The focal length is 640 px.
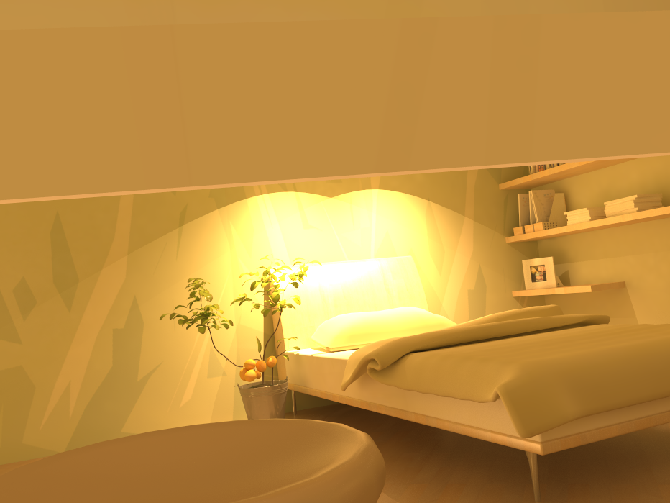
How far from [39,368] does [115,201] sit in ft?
3.23

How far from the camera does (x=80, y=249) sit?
11.5 ft

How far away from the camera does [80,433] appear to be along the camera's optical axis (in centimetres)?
342

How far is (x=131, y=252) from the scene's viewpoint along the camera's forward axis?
3623mm

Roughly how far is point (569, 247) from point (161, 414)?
117 inches

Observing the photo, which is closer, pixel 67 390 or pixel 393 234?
pixel 67 390

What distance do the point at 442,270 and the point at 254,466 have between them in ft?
13.1

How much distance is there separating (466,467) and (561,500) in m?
0.48

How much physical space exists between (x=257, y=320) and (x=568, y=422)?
234cm

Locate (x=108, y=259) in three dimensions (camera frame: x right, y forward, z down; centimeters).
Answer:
(-127, 357, 4)

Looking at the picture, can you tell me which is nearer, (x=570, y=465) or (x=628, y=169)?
(x=570, y=465)

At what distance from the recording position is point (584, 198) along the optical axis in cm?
441

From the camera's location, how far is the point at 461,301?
14.8ft

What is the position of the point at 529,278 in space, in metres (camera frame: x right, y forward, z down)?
(1.41, 4.61, 0.20)

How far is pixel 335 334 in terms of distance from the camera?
3401 mm

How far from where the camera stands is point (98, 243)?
11.7ft

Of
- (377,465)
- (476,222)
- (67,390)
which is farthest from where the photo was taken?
(476,222)

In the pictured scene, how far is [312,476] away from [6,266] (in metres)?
3.37

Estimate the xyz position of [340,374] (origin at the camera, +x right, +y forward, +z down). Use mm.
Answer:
(26, 3009, 580)

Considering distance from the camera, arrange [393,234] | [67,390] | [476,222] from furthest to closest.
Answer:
[476,222] → [393,234] → [67,390]

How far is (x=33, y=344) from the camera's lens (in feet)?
11.1

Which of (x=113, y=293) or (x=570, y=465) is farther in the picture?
(x=113, y=293)

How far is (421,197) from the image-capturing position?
4466 mm
